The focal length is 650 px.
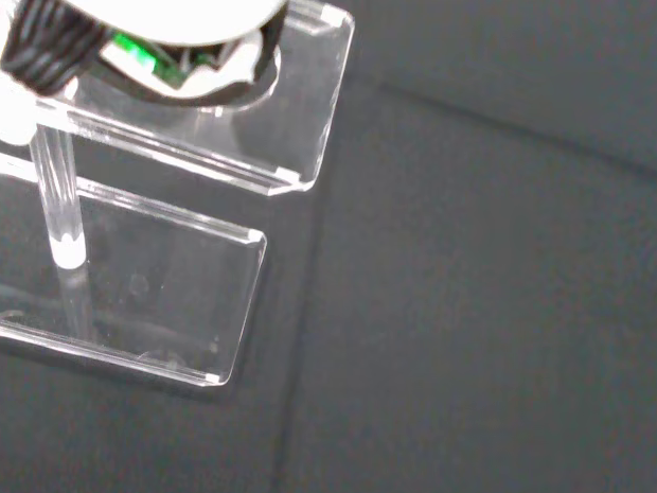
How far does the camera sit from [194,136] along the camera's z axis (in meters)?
0.193

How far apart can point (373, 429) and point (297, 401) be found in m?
0.046

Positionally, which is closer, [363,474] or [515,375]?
[363,474]

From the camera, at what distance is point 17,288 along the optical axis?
13.47 inches

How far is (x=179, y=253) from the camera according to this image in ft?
1.235

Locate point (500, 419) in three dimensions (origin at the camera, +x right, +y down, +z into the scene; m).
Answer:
(0.103, 0.103, 0.387)

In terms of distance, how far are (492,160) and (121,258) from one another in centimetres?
27.4

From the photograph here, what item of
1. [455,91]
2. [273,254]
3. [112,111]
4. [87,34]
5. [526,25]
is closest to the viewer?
[87,34]

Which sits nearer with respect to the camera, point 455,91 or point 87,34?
point 87,34

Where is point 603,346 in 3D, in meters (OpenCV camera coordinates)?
(0.183, 0.066, 0.433)

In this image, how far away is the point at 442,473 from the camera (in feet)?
1.187

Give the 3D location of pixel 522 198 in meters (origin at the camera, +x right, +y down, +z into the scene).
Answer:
(0.141, -0.035, 0.472)

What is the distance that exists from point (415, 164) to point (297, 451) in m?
0.217

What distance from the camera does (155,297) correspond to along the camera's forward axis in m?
0.361

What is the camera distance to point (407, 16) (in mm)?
527

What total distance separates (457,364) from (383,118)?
18.6 centimetres

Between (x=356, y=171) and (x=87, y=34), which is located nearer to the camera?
(x=87, y=34)

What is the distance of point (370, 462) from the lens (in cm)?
35.3

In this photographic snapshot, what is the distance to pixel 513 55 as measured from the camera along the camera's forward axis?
1.779 ft

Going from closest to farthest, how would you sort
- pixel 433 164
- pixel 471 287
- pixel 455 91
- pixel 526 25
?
pixel 471 287
pixel 433 164
pixel 455 91
pixel 526 25

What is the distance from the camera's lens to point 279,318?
0.376 metres

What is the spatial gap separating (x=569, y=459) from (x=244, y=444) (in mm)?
195

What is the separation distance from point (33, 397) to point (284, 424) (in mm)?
126
